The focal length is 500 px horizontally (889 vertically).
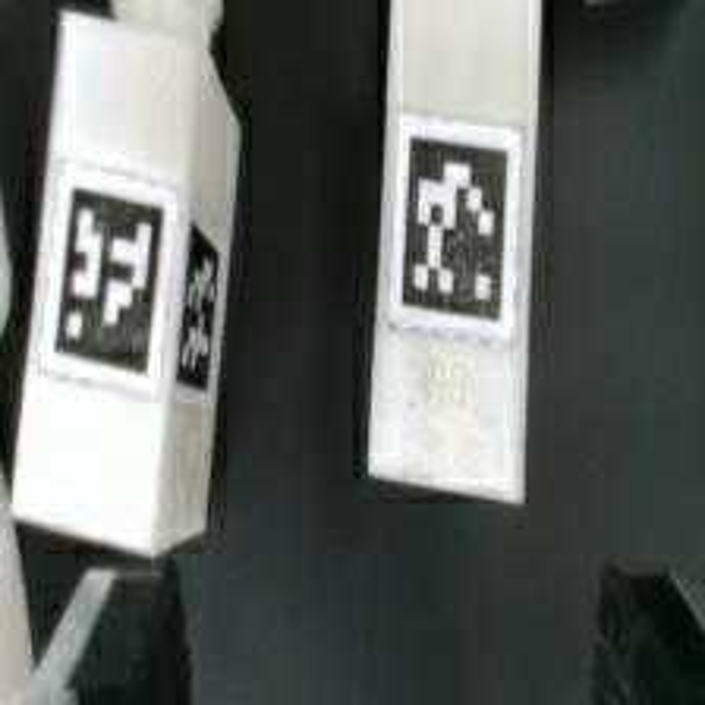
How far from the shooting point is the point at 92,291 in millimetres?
102

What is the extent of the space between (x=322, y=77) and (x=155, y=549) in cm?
7.8

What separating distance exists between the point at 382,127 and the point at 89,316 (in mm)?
75

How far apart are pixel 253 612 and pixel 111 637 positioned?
0.058m

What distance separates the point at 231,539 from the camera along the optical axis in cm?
12.8

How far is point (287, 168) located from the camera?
0.434ft

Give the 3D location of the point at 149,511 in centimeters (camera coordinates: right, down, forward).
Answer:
(-4.1, 1.8, 9.9)

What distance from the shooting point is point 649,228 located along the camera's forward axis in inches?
5.10

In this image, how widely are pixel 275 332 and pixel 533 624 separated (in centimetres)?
7.8

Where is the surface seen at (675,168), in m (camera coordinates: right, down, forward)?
(0.083, -0.026, 0.130)

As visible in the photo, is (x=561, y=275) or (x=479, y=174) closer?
(x=479, y=174)

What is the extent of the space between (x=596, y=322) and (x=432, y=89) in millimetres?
59

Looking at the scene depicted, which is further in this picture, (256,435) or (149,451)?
(256,435)

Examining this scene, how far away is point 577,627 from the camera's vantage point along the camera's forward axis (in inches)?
4.90

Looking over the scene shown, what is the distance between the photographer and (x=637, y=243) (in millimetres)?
129

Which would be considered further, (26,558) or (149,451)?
(26,558)

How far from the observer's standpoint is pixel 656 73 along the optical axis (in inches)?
5.17

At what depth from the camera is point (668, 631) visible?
0.229ft

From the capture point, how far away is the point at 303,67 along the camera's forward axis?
0.134 m

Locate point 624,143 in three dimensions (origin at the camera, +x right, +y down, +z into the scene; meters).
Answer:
(0.070, -0.030, 0.131)
